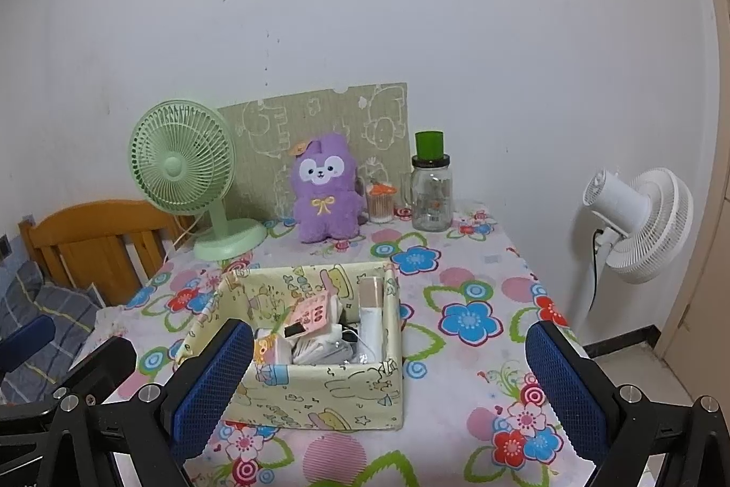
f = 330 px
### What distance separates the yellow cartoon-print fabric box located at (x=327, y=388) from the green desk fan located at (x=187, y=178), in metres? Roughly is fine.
Around 0.44 metres, point to point.

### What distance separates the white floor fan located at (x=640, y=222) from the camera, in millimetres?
Approximately 574 millimetres.

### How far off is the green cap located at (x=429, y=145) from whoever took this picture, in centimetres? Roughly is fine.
Depth: 57 centimetres.

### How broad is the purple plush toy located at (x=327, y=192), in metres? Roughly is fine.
0.13 metres

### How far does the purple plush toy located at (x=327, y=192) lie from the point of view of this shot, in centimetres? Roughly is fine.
61 centimetres from the camera.

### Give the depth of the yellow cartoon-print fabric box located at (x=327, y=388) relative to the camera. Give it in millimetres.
Close to 230 millimetres.

